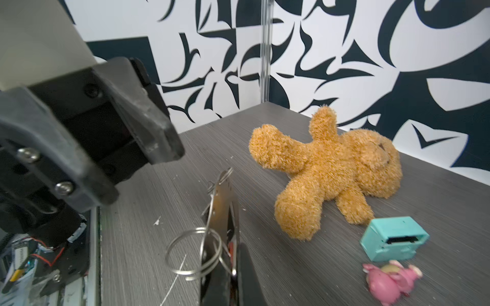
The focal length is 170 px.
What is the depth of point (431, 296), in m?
0.230
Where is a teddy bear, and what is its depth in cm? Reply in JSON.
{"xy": [342, 167], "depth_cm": 32.8}
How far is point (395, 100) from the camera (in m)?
0.476
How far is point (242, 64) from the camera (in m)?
0.754
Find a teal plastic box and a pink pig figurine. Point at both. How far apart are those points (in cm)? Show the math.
Teal plastic box: pixel (392, 239), depth ≈ 24.8 cm
Pink pig figurine: pixel (392, 279), depth ≈ 21.9 cm
Offset in the image plane ≈ 4.4 cm
Depth offset = 24.8 - 21.9 = 2.9 cm
Distance = √(offset in the image plane² + depth offset²) = √(4.4² + 2.9²) = 5.3 cm
